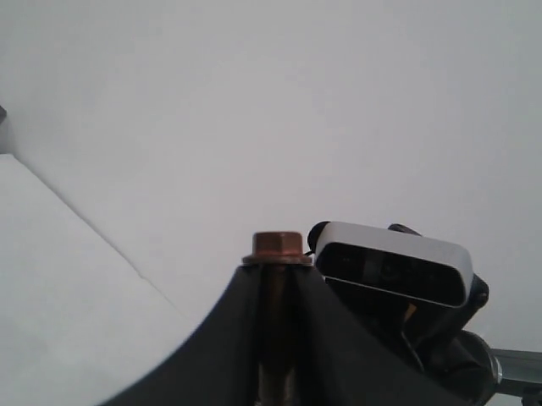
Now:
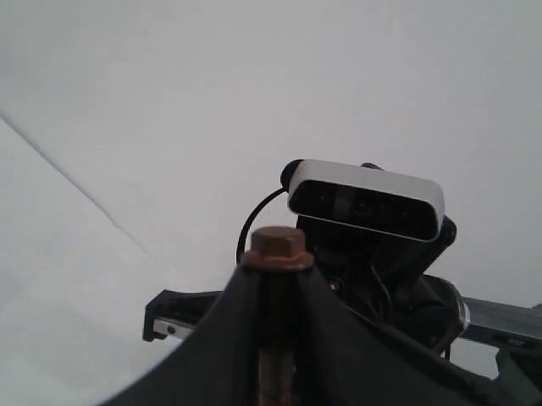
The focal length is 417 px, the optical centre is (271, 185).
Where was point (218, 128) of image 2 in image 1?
[244, 185]
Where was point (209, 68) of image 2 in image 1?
[234, 131]
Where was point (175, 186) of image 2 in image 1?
[204, 243]
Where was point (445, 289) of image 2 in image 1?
[470, 342]
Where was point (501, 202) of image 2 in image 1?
[531, 249]
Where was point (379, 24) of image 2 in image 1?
[393, 83]
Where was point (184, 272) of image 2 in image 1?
hidden
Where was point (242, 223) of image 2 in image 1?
hidden
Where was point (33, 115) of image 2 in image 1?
[73, 181]
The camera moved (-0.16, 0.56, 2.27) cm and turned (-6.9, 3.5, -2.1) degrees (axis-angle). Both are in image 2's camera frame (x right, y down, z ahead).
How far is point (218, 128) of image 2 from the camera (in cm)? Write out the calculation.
In image 1: (244, 185)
Lens distortion: small
Without the rotation = (244, 185) rotated by (6.9, -3.5, 2.1) degrees = (219, 133)
Parallax in y = 133 - 128 = 5 px, too small to triangulate
Depth by eye ≈ 66.2 cm
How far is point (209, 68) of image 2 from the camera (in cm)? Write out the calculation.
In image 1: (234, 131)
Lens distortion: small
Without the rotation = (234, 131) rotated by (6.9, -3.5, 2.1) degrees = (210, 76)
Parallax in y = 76 - 68 = 8 px, too small to triangulate
Depth by eye ≈ 63.8 cm
